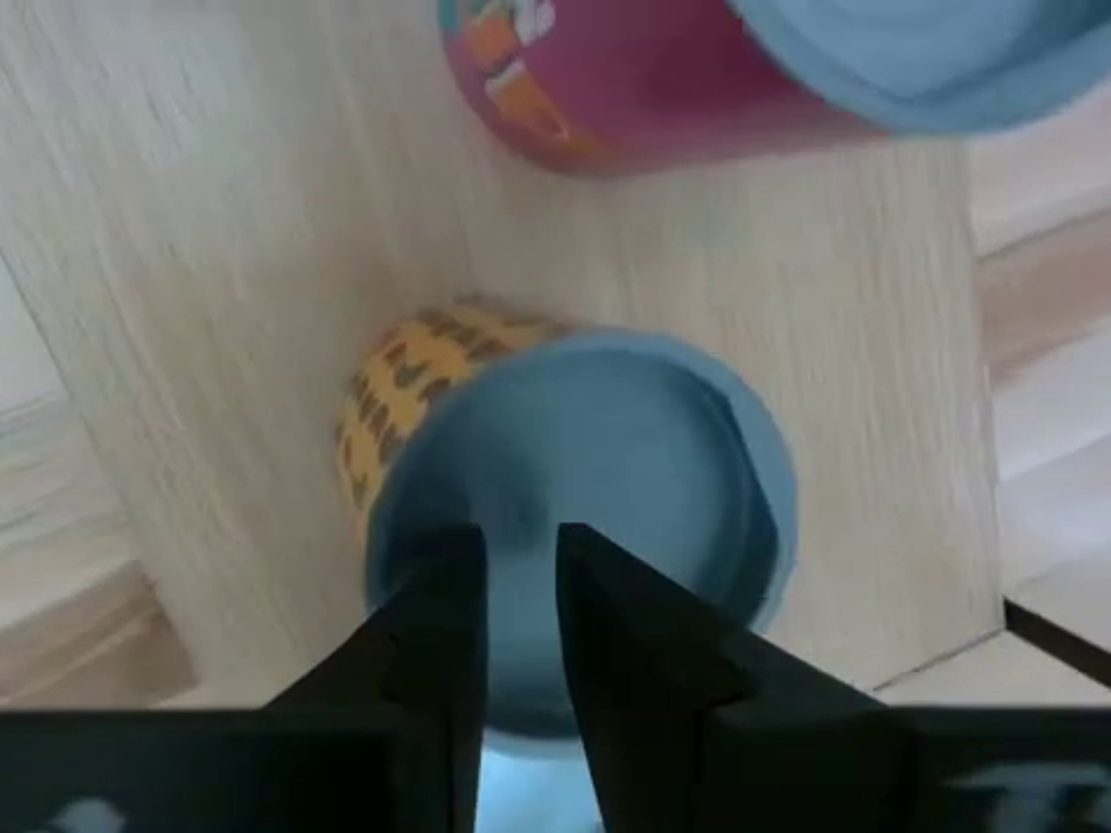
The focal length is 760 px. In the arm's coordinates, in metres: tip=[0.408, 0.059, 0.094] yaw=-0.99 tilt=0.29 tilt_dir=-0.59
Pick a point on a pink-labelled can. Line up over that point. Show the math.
Pink-labelled can: at (678, 85)
Where the gripper would land: (507, 544)
Error right in the image: about 0.013 m
Error up in the image: about 0.062 m
Image right, in the arm's axes = (cos(yaw), sin(yaw)) = (cos(-0.99), sin(-0.99)) = (0.549, -0.836)
Image up, in the arm's axes = (-sin(yaw), cos(yaw)) = (0.836, 0.549)
Move = error right * image right + error up * image up = 0.013 * (0.549, -0.836) + 0.062 * (0.836, 0.549) = (0.059, 0.023) m
New position = tip + move = (0.408, 0.059) + (0.059, 0.023) = (0.467, 0.082) m
Distance to move = sqrt(0.059^2 + 0.023^2) = 0.063 m
Lined up to begin with (within 0.02 m)? 0.063 >= 0.02, so no
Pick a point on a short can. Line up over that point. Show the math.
Short can: at (631, 444)
Where the gripper would land: (507, 544)
Error right in the image: about 0.020 m
Error up in the image: about 0.014 m
Image right, in the arm's axes = (cos(yaw), sin(yaw)) = (cos(-0.99), sin(-0.99)) = (0.549, -0.836)
Image up, in the arm's axes = (-sin(yaw), cos(yaw)) = (0.836, 0.549)
Move = error right * image right + error up * image up = 0.020 * (0.549, -0.836) + 0.014 * (0.836, 0.549) = (0.023, -0.009) m
New position = tip + move = (0.408, 0.059) + (0.023, -0.009) = (0.431, 0.050) m
Distance to move = sqrt(0.023^2 + (-0.009)^2) = 0.025 m
Lined up to begin with (within 0.02 m)? 0.025 >= 0.02, so no
